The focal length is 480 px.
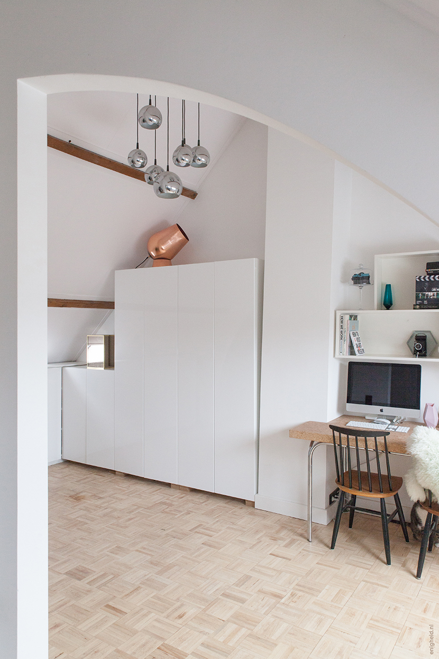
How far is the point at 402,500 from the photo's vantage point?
11.8 feet

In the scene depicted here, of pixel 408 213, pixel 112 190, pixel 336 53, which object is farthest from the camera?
pixel 112 190

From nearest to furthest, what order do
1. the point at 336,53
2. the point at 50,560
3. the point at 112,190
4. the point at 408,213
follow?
the point at 336,53 < the point at 50,560 < the point at 408,213 < the point at 112,190

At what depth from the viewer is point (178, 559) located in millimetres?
3047

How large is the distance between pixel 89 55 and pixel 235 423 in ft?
10.0

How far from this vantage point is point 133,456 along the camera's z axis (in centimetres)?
458

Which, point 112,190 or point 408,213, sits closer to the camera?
point 408,213

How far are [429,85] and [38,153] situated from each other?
1.19 metres

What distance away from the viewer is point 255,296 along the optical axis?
3830mm

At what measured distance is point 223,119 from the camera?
14.2ft

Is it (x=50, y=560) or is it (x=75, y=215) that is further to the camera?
(x=75, y=215)

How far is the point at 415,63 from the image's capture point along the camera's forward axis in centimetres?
142

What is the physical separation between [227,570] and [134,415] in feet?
6.47

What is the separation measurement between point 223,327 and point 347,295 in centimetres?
103

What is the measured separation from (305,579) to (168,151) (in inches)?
144

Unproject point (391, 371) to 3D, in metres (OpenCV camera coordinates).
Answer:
(1.24, 0.30, 3.46)

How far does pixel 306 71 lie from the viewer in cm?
132

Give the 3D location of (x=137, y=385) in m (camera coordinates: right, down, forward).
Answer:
(-0.77, 0.53, 4.53)

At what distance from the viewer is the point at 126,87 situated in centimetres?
137

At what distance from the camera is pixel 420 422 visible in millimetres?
3504

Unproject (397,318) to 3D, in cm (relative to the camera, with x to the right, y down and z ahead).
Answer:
(135, -8, 363)

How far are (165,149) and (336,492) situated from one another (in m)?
3.29

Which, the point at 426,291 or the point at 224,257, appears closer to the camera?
the point at 426,291
